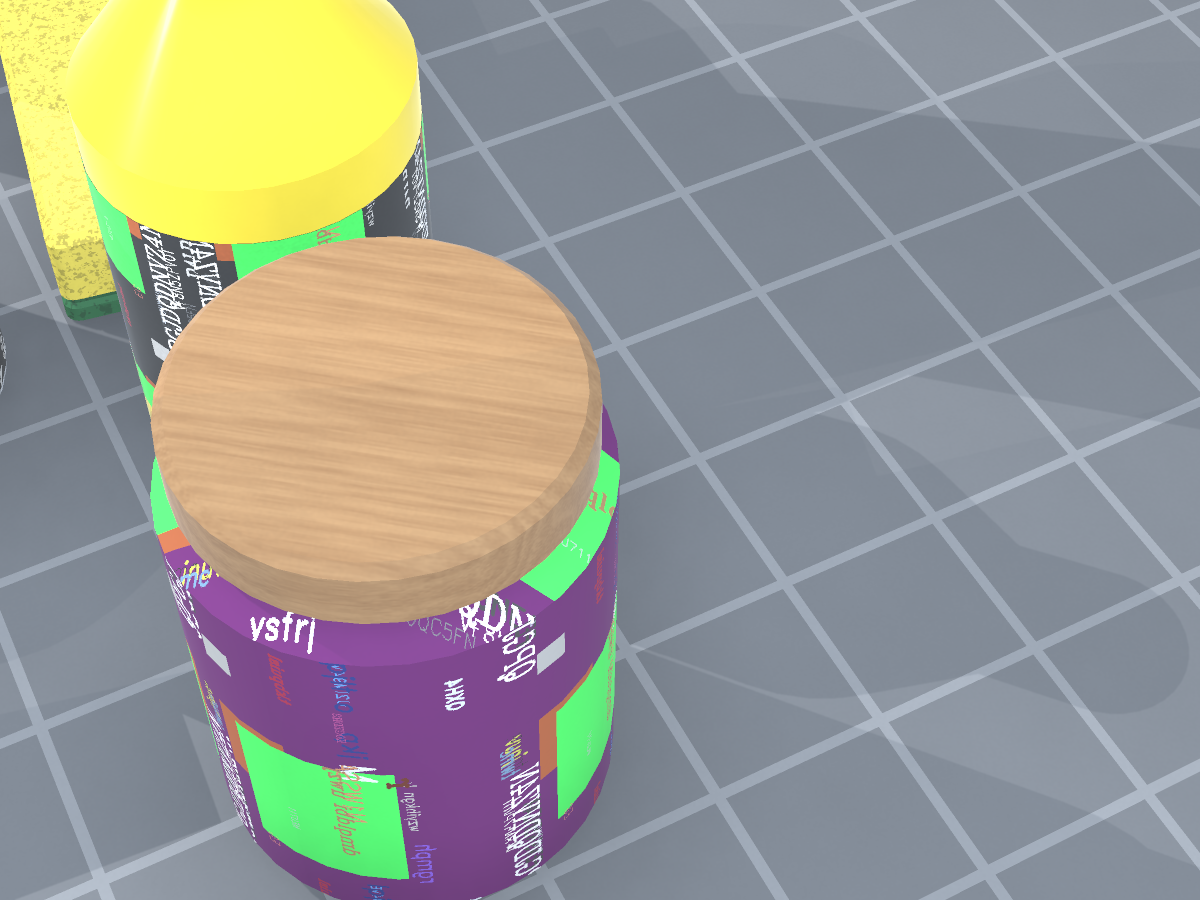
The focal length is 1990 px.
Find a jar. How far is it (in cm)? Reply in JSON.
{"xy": [395, 562], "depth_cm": 28.8}
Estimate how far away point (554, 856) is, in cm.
37.9
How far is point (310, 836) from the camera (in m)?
0.350
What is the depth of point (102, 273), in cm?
45.3
